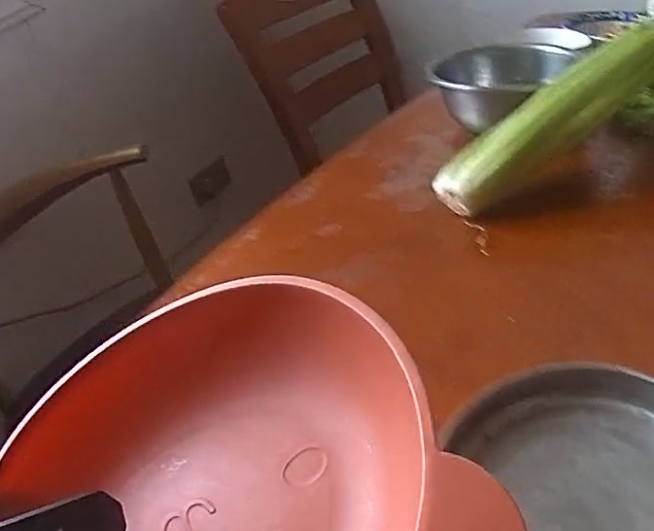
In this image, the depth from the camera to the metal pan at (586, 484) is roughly 24.0 centimeters.
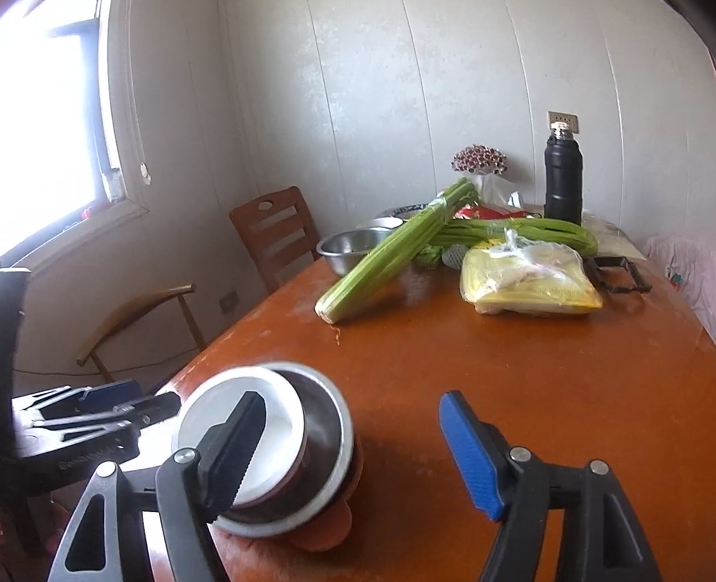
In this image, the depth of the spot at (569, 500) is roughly 5.5 centimeters.
